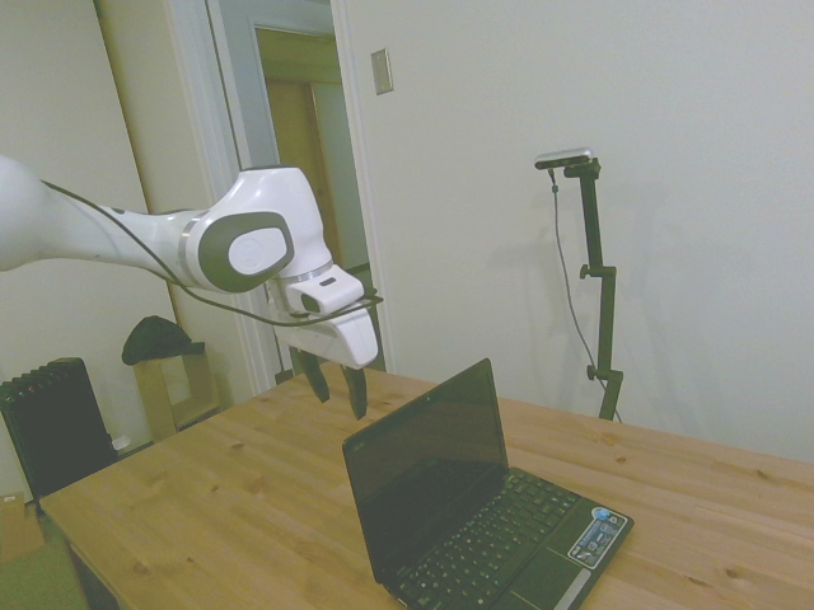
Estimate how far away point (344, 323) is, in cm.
59.6
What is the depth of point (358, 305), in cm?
61.7
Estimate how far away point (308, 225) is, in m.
0.602
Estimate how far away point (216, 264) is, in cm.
52.3
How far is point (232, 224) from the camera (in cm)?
52.7
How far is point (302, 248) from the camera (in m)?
0.604
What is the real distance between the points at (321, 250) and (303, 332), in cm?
12.5
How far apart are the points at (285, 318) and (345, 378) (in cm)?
12.7
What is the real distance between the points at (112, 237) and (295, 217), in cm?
19.7
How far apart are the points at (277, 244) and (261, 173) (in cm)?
8.5
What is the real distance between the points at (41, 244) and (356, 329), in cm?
31.9
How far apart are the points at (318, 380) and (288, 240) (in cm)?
25.4
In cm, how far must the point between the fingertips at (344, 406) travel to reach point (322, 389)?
4.5
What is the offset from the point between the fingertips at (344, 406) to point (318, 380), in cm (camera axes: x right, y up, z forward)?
-3.9, 3.5, 1.3
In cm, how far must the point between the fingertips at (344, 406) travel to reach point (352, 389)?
7.6
